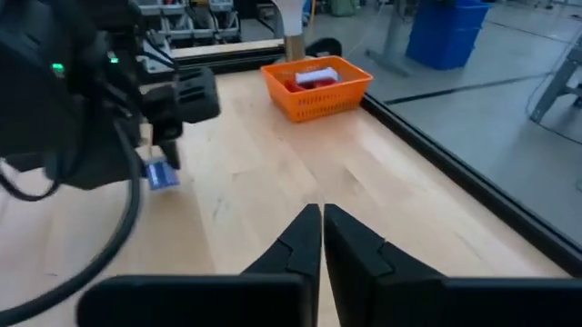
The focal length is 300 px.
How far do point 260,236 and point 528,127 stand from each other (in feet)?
8.44

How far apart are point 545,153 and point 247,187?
2289mm

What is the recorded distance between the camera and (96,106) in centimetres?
20.2

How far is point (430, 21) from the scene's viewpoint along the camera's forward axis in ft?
9.21

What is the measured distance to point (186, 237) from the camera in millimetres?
290

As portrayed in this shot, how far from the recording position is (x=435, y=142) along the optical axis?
0.40m

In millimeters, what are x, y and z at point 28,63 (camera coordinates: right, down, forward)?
(-115, -44, 127)

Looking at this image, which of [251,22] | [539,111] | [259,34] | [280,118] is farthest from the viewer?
[251,22]

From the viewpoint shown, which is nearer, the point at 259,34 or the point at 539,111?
the point at 539,111

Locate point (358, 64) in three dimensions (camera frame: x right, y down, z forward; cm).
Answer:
(66.9, -101.2, 297.9)

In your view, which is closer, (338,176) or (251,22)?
(338,176)

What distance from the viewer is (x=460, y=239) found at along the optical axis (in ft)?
0.98

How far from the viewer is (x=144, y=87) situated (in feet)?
1.80

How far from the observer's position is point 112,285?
3.5cm

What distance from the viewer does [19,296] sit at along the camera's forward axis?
0.785ft

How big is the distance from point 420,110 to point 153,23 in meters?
2.01

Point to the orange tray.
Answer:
(316, 84)

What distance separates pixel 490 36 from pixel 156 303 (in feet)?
16.46
